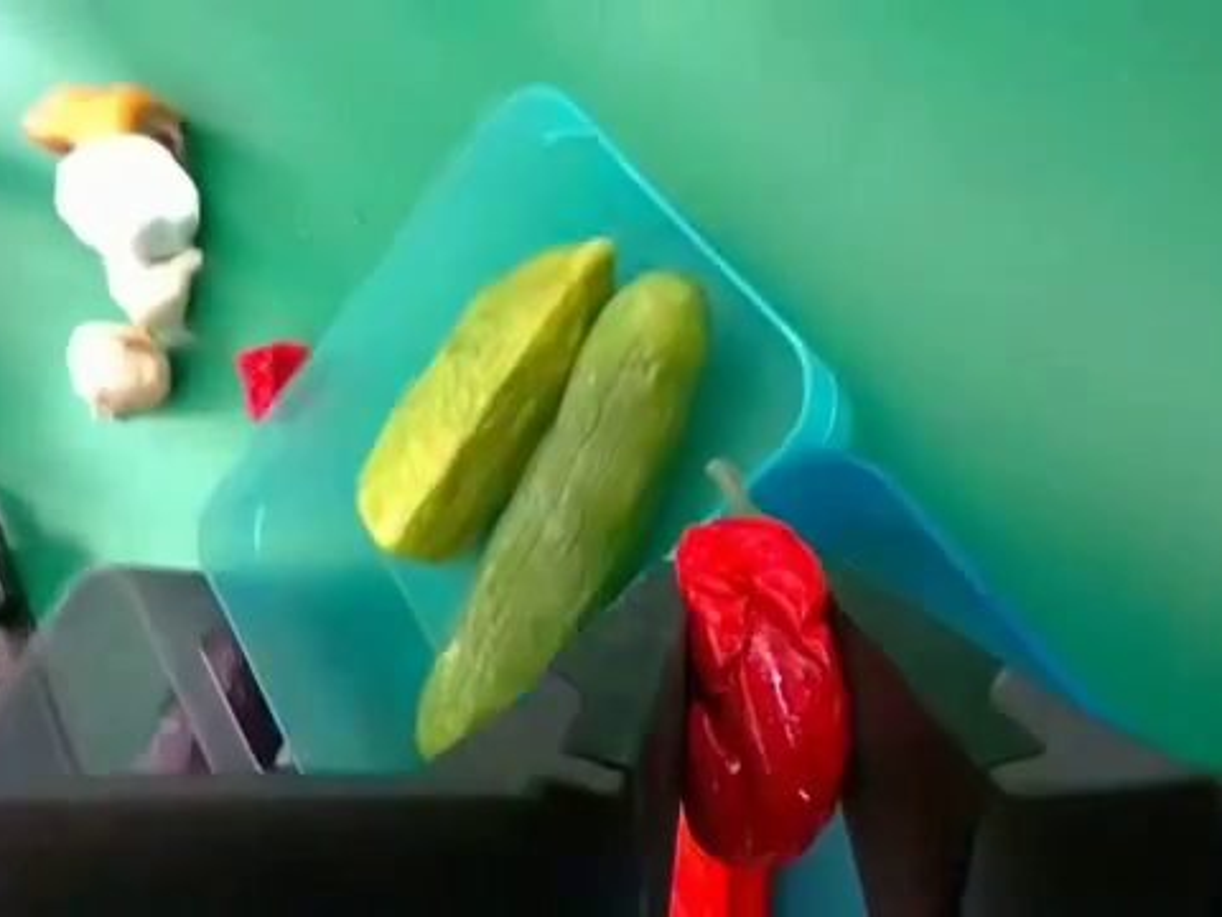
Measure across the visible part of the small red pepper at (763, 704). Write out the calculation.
Physical span ≈ 3.9 cm
Endpoints: (756, 515), (770, 863)
Span in pixels = √((770 - 756)² + (863 - 515)²) = 348 px
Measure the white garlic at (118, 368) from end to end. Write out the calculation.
Physical span ≈ 4.3 cm
Endpoints: (118, 324), (118, 416)
Span in pixels = 416 - 324 = 92 px
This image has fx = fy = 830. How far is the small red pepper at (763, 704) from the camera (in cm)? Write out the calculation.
Distance = focal length · physical span / span in pixels = 830 · 3.9 / 348 = 9.3 cm
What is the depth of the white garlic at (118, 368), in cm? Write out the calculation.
Distance = focal length · physical span / span in pixels = 830 · 4.3 / 92 = 38.8 cm
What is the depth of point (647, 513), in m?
0.237
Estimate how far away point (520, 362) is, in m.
0.241
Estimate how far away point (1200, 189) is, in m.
0.201
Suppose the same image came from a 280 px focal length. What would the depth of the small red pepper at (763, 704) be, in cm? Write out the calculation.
Distance = focal length · physical span / span in pixels = 280 · 3.9 / 348 = 3.1 cm
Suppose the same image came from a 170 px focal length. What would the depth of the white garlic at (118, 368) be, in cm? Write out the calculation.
Distance = focal length · physical span / span in pixels = 170 · 4.3 / 92 = 7.9 cm
